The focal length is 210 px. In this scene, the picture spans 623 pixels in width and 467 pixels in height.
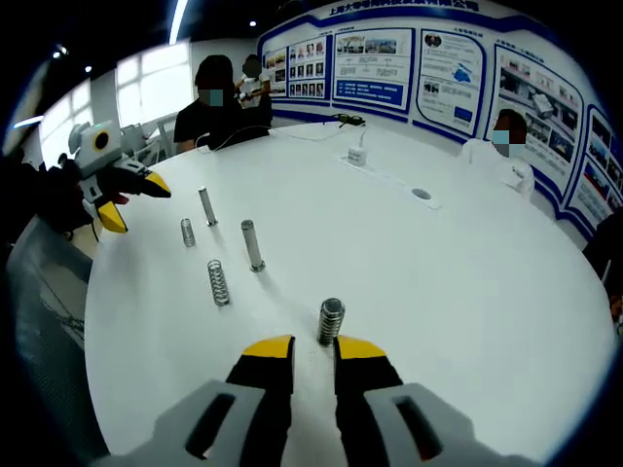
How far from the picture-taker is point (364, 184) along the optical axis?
36.9 cm

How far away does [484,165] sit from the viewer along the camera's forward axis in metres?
0.74

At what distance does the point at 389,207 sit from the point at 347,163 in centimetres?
18.8

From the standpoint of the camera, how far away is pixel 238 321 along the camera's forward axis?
16.3 centimetres

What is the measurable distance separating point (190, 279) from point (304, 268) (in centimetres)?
12.8

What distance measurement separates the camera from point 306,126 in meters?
0.80

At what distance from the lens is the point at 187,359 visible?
0.420 ft

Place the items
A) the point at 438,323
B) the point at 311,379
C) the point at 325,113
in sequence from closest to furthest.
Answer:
the point at 311,379
the point at 438,323
the point at 325,113

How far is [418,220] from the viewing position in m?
0.29

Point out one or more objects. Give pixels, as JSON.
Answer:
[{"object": "bright window", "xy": [147, 82]}]

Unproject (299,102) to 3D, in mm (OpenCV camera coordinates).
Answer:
(-267, -2354, 2933)

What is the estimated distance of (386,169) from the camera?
438 millimetres

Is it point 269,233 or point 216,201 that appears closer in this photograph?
point 269,233

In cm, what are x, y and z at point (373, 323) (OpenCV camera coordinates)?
(5.1, 7.3, 16.6)

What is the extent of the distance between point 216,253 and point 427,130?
2.19 metres

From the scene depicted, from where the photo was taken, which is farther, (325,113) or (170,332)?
(325,113)

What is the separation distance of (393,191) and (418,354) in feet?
0.96

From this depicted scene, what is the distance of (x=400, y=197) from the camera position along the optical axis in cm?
33.7
